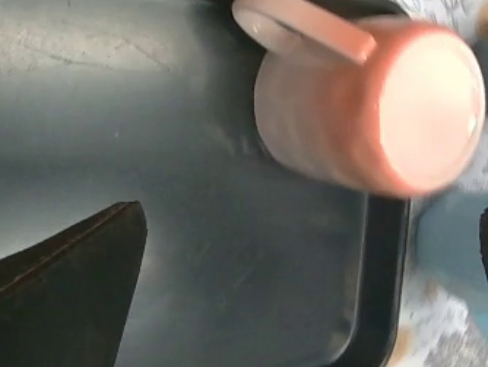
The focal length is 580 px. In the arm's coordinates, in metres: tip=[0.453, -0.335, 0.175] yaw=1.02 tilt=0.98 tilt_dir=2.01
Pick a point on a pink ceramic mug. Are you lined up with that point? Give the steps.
Pink ceramic mug: pixel (371, 106)
Spot straight below the gripper: (107, 158)
Gap right in the image ≈ 0.079 m
Gap up in the image ≈ 0.026 m
Image right, in the arm's axes = (cos(yaw), sin(yaw)) = (cos(1.02), sin(1.02)) = (0.523, 0.852)
Image up, in the arm's axes = (-sin(yaw), cos(yaw)) = (-0.852, 0.523)
Move = gap right × image right + gap up × image up = 0.079 × (0.523, 0.852) + 0.026 × (-0.852, 0.523) = (0.019, 0.081) m
New position = tip + move = (0.453, -0.335) + (0.019, 0.081) = (0.472, -0.254) m
Length of the move = √(0.019² + 0.081²) = 0.083 m
Lined up (within 0.02 m)? 0.083 ≥ 0.02, so no
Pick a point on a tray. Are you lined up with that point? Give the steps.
Tray: pixel (53, 73)
Spot straight below the gripper: (107, 158)
Gap right in the image ≈ -0.023 m
Gap up in the image ≈ 0.039 m
Image right, in the arm's axes = (cos(yaw), sin(yaw)) = (cos(1.02), sin(1.02)) = (0.523, 0.852)
Image up, in the arm's axes = (-sin(yaw), cos(yaw)) = (-0.852, 0.523)
Move = gap right × image right + gap up × image up = -0.023 × (0.523, 0.852) + 0.039 × (-0.852, 0.523) = (-0.045, 0.001) m
New position = tip + move = (0.453, -0.335) + (-0.045, 0.001) = (0.408, -0.334) m
Length of the move = √((-0.045)² + 0.001²) = 0.045 m
Lined up (within 0.02 m)? 0.045 ≥ 0.02, so no
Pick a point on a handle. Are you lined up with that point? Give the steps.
Handle: pixel (273, 15)
Spot straight below the gripper: (107, 158)
Gap right in the image ≈ 0.058 m
Gap up in the image ≈ 0.065 m
Image right, in the arm's axes = (cos(yaw), sin(yaw)) = (cos(1.02), sin(1.02)) = (0.523, 0.852)
Image up, in the arm's axes = (-sin(yaw), cos(yaw)) = (-0.852, 0.523)
Move = gap right × image right + gap up × image up = 0.058 × (0.523, 0.852) + 0.065 × (-0.852, 0.523) = (-0.025, 0.083) m
New position = tip + move = (0.453, -0.335) + (-0.025, 0.083) = (0.428, -0.252) m
Length of the move = √((-0.025)² + 0.083²) = 0.087 m
Lined up (within 0.02 m)? 0.087 ≥ 0.02, so no
